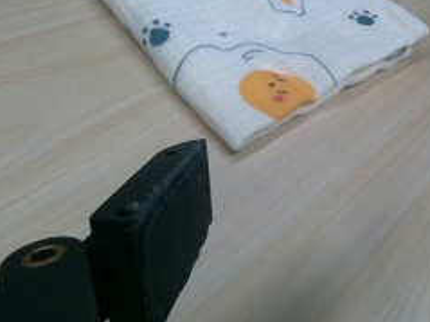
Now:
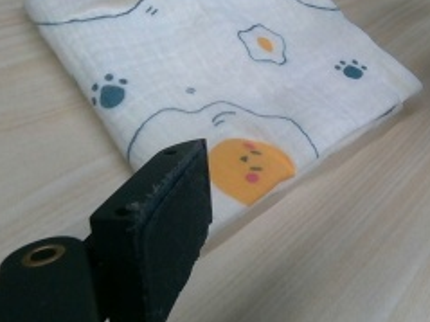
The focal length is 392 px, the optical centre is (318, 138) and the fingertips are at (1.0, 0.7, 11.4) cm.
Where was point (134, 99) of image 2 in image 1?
[177, 37]
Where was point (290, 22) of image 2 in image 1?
out of view
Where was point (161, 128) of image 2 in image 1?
[200, 59]
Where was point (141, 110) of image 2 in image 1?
[183, 45]
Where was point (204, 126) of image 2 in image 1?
[236, 60]
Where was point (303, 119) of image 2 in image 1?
[321, 54]
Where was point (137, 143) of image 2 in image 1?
[182, 70]
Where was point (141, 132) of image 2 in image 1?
[184, 62]
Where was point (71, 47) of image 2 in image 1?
[123, 2]
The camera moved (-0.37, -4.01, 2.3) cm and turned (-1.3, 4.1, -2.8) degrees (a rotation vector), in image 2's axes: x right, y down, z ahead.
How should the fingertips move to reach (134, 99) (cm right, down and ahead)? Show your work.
Same point in image 1: (177, 37)
Lens distortion: small
With the camera's turn undone = (177, 37) rotated by (1.3, -4.1, 2.8) degrees = (149, 17)
Parallax in y = 17 - 99 = -82 px
Pixels from centre = 17 - 138 = -121 px
Depth = (focal length * move down - pixels from centre * move ahead) / parallax = (392 * (-4.01) - (-121) * 2.3) / (-82) = (-1571.92 - (-278.3)) / (-82) = -1293.62 / (-82) = 15.8 cm
Right of the camera = (x - centre x) * depth / focal length = (134 - 318) * 15.8 / 392 = -7.4 cm
Down from the camera = (y - centre y) * depth / focal length = (99 - 138) * 15.8 / 392 = -1.6 cm
From the fingertips = (right, down, depth) - fingertips = (-7.4, -1.6, 15.8) - (1.0, 0.7, 11.4) = (-8.4, -2.3, 4.4) cm
Would closing now pinch that exact spot? no
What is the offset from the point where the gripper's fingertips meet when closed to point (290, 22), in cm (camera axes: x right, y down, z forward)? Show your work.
Same point in image 1: out of view, so can't triangulate
Depth ~ 22.4 cm
Right of the camera = (x - centre x) * depth / focal length = (290 - 318) * 22.4 / 392 = -1.6 cm
Down from the camera = (y - centre y) * depth / focal length = (22 - 138) * 22.4 / 392 = -6.6 cm
From the fingertips = (right, down, depth) - fingertips = (-1.6, -6.6, 22.4) - (1.0, 0.7, 11.4) = (-2.6, -7.3, 11.0) cm
Would closing now pinch that exact spot? no
